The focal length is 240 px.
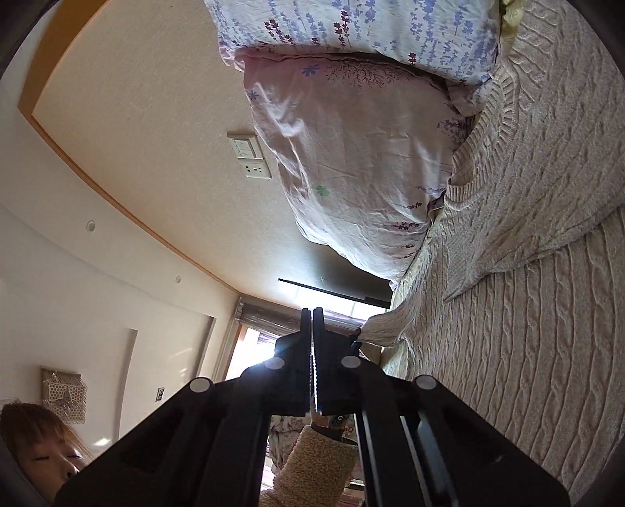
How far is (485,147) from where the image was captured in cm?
19.2

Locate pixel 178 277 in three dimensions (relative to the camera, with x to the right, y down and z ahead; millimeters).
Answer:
(-1429, 263, 2294)

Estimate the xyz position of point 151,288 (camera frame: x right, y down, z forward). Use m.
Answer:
(-1.562, 0.346, 1.950)

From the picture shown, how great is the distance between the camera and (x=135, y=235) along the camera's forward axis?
5.410 ft

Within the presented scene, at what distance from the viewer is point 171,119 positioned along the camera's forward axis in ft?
1.637

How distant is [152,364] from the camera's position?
2.069 m

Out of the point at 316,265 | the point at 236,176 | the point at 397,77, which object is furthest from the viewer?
the point at 316,265

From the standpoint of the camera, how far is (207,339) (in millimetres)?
2976

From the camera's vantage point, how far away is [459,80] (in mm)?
189

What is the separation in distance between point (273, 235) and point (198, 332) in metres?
2.468

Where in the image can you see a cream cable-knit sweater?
(527, 312)

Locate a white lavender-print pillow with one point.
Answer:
[351,23]

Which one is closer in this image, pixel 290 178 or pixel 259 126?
pixel 259 126

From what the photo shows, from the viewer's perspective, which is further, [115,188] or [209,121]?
[115,188]

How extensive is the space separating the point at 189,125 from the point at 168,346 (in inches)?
105.13

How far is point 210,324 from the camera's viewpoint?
3.064 meters

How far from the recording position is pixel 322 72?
254 millimetres

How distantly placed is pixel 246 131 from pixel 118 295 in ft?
6.602

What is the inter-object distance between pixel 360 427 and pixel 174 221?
157.0 cm
